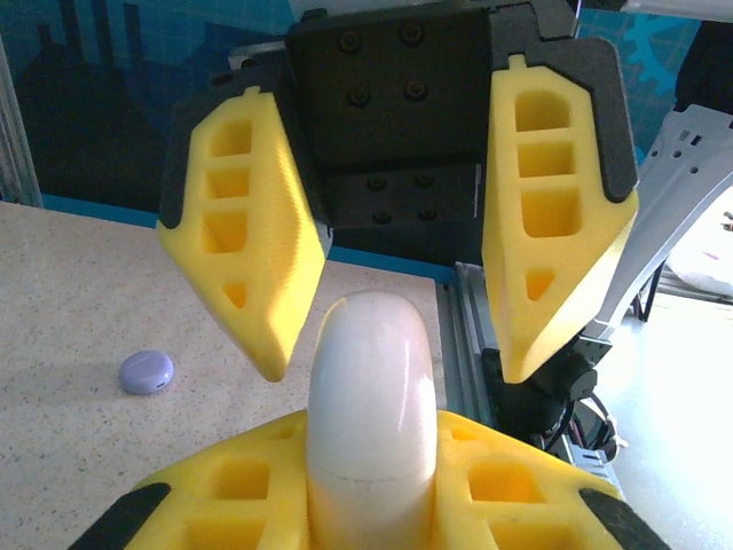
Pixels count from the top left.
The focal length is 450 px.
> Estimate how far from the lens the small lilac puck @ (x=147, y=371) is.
Around 43.8 centimetres.
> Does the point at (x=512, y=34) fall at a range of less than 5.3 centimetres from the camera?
Nope.
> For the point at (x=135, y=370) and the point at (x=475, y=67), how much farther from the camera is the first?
Around 32.1 centimetres.
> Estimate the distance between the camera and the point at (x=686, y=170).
Around 33.7 centimetres.
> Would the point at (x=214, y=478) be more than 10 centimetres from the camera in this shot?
Nope.
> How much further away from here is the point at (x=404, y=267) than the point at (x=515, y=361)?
Around 66.1 centimetres.
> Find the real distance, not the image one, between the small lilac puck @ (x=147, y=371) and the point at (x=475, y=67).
Around 43.2 centimetres.
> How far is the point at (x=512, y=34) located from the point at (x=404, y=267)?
Around 64.0 centimetres.
